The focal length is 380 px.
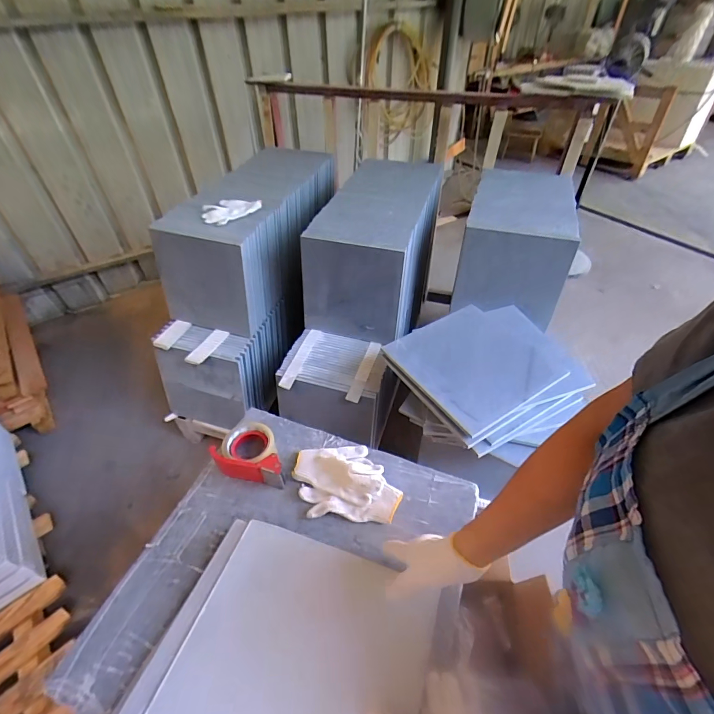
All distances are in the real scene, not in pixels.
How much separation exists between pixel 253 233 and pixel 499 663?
3.893ft

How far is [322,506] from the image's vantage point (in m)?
0.666

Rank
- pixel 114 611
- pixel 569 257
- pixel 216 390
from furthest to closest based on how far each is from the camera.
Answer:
pixel 216 390 > pixel 569 257 > pixel 114 611

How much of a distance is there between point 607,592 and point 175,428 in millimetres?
1604

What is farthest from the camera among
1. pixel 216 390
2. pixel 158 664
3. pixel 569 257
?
pixel 216 390

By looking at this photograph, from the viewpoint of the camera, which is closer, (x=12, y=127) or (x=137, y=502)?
(x=137, y=502)

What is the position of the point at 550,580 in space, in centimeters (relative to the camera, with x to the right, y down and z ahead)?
(33.5, 38.8, 65.6)

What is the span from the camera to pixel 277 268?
131.9 centimetres

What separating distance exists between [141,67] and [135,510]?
79.25 inches

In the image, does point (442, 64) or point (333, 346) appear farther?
point (442, 64)

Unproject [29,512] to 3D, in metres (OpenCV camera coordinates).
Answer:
(-1.022, 0.485, 1.181)

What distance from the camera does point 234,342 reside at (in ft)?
4.042

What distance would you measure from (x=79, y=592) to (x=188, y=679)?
962mm

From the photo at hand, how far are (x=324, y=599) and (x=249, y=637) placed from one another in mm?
102

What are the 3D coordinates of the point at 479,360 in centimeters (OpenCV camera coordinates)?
(28.5, 0.9, 88.3)

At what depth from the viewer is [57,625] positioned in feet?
3.199

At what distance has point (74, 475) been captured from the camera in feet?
4.660

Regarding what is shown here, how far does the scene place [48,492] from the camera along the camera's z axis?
1.331 metres

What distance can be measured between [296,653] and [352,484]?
257mm

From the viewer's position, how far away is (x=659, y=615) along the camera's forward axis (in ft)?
0.589

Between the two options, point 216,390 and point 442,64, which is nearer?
point 216,390

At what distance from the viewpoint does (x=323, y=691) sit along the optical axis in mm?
442

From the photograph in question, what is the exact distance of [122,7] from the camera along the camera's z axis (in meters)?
1.824
